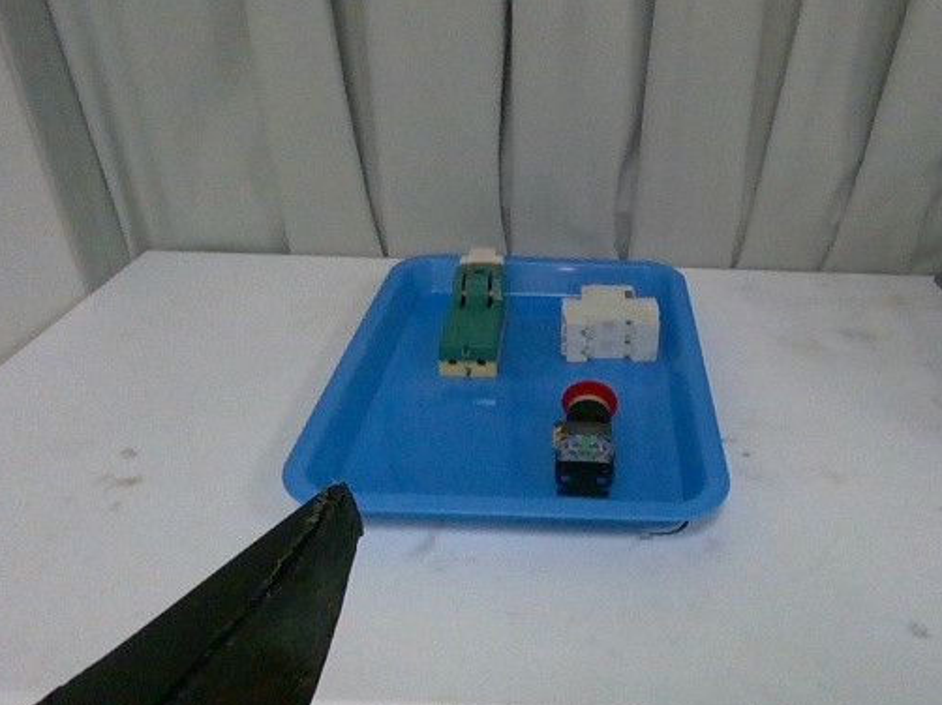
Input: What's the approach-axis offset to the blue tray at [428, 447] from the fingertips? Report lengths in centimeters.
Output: 33 cm
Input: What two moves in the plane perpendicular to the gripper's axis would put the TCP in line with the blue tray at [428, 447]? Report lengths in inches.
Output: Left 4 in and down 10 in
